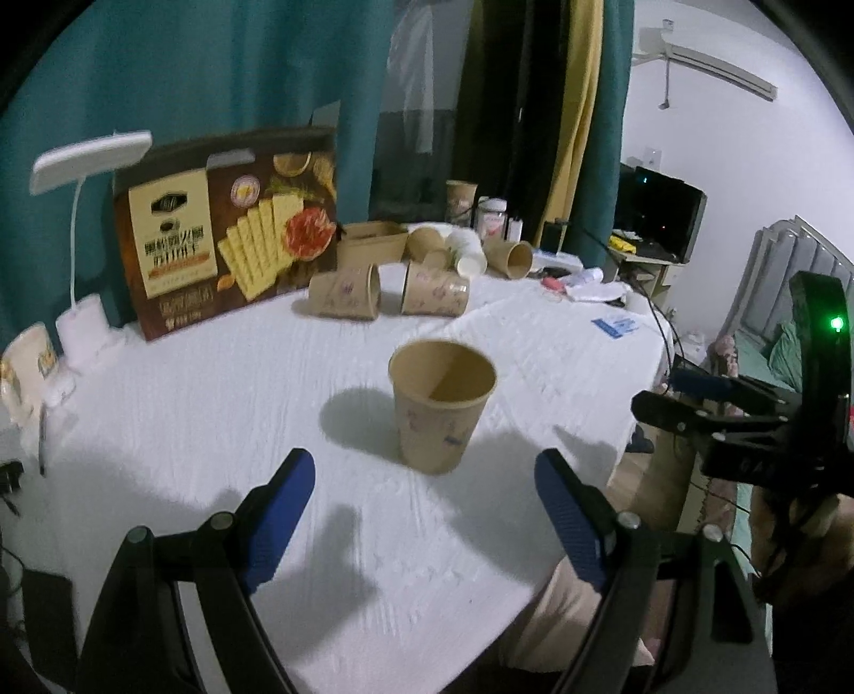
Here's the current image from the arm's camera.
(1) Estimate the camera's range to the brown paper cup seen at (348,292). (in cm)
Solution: 39.0 cm
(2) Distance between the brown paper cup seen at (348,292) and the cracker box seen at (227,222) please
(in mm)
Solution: 202 mm
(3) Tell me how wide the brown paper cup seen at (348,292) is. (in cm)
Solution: 6.2 cm
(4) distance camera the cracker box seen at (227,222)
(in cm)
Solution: 35.2 cm
